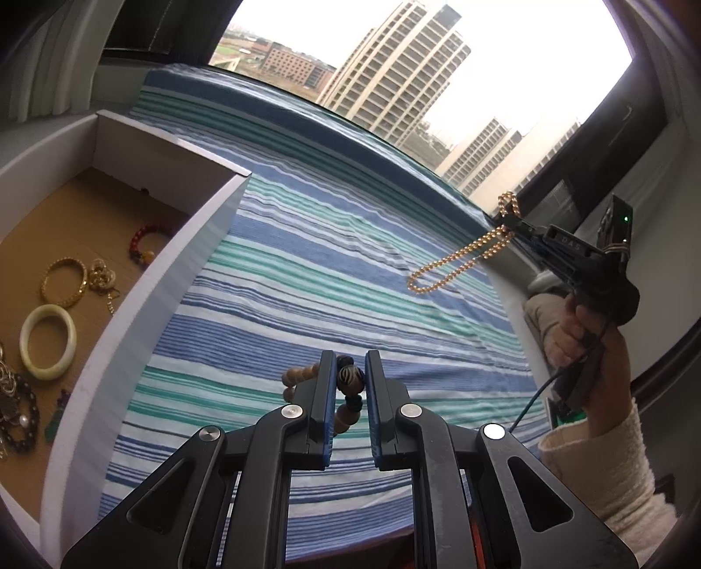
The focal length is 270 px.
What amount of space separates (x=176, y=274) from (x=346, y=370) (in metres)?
0.184

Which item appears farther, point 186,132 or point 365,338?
point 186,132

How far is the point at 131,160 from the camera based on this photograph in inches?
10.60

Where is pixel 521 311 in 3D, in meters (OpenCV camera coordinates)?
(0.721, 0.089, 0.958)

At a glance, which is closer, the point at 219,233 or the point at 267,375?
the point at 267,375

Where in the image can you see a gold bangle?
(63, 282)

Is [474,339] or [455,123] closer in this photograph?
[474,339]

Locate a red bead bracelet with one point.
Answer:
[145, 241]

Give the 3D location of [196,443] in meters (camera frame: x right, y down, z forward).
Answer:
(-0.044, 0.044, 0.060)

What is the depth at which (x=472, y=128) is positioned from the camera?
31.32 inches

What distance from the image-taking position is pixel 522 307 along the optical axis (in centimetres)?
100.1

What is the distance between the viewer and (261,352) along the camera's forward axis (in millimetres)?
288

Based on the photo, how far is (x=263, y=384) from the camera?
0.873 feet

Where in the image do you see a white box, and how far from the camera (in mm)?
(175, 272), 199 mm

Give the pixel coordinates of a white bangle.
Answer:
(47, 342)

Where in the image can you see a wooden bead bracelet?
(348, 385)

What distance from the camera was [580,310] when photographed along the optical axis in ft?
0.639

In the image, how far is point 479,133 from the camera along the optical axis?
2.651 ft

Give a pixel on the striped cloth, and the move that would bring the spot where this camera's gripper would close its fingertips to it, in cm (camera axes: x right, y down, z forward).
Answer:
[306,272], offset (-6.3, -6.3, 27.8)

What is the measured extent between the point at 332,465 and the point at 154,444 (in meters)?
0.182

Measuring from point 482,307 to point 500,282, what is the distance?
0.385m

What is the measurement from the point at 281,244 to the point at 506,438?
40.1 centimetres

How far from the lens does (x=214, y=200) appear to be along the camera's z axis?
24.7 cm
